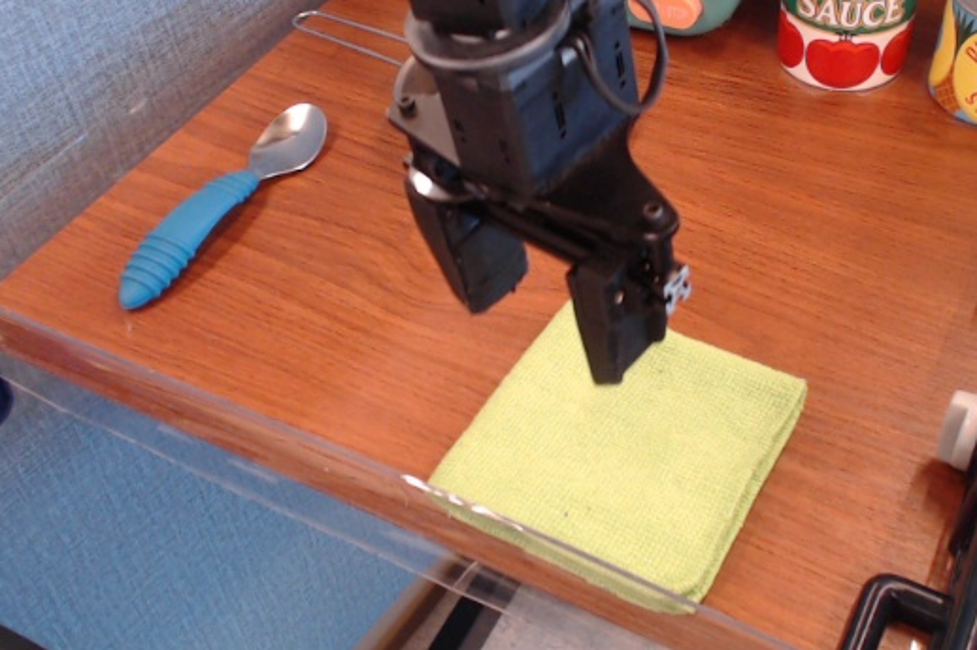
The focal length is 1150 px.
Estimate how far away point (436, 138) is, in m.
0.322
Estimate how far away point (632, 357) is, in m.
0.332
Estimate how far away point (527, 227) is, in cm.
32.0
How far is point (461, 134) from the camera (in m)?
0.300
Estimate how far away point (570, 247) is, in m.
0.311
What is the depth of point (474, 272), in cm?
35.3
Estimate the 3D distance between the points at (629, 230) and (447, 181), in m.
0.075
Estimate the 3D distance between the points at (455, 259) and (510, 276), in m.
0.028
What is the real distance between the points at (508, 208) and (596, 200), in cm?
4.1
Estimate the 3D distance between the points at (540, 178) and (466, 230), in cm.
5.5
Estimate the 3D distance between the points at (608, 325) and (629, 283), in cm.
1.3
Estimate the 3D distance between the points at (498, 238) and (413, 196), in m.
0.033
